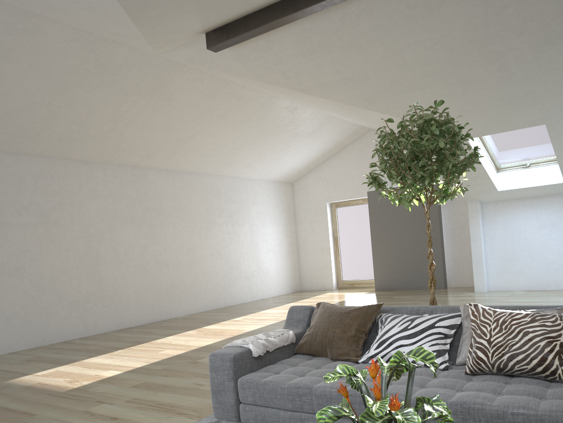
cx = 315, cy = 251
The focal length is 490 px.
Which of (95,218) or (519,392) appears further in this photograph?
(95,218)

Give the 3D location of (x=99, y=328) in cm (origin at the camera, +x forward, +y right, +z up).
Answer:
(783, -347, -122)

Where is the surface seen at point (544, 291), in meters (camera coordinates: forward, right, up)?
(8.43, 3.95, -0.68)

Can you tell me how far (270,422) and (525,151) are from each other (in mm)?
6991

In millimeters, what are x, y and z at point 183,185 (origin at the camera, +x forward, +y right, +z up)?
(9491, -2555, 1295)

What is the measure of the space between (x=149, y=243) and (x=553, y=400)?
786cm

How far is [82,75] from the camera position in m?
6.02

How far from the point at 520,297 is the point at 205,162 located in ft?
20.4

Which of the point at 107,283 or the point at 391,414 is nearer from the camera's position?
the point at 391,414

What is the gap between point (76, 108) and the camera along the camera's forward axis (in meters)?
6.53

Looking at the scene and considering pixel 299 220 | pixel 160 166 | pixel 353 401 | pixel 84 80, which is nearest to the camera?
pixel 353 401

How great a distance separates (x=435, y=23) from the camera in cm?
514

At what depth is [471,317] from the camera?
99.9 inches

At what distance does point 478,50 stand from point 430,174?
3.12m

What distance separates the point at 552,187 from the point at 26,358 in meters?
8.30

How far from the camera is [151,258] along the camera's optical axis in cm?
875

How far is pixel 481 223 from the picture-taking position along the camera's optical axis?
9.12m

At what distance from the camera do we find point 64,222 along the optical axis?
7.45 m

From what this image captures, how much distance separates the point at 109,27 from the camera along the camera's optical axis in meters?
4.69

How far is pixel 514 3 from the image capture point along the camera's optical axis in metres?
4.77

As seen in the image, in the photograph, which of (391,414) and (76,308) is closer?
(391,414)

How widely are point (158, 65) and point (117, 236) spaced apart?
311 cm

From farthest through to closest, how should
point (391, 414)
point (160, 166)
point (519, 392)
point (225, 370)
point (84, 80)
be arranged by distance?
point (160, 166)
point (84, 80)
point (225, 370)
point (519, 392)
point (391, 414)
